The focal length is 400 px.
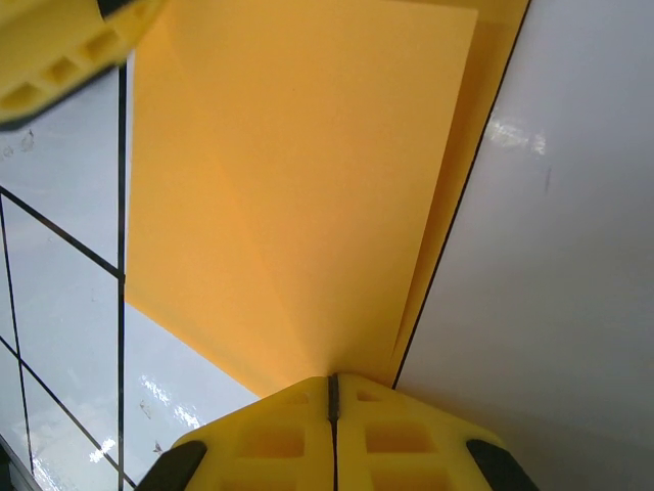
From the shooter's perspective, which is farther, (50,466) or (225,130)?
(50,466)

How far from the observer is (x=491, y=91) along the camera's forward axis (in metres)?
0.063

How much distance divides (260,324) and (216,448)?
0.045 metres

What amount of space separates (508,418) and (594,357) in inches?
0.77

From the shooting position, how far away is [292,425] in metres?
0.070

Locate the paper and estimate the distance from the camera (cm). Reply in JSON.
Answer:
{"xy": [296, 184], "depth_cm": 8.8}

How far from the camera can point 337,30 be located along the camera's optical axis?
7.4 cm

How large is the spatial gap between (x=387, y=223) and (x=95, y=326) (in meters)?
0.138

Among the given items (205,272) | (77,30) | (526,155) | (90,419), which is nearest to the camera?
(526,155)

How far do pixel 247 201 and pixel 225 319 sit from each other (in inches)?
1.41

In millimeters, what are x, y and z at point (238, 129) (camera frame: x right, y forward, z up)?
(-20, 94, 28)

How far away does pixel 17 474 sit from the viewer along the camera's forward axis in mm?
285

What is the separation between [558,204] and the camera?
61 mm

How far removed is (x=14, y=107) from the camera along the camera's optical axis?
0.326 ft

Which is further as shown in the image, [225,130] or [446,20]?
[225,130]

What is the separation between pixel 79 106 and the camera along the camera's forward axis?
0.428 ft

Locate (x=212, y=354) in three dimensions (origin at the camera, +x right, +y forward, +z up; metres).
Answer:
(-0.034, 0.120, -0.031)

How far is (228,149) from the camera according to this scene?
0.319ft
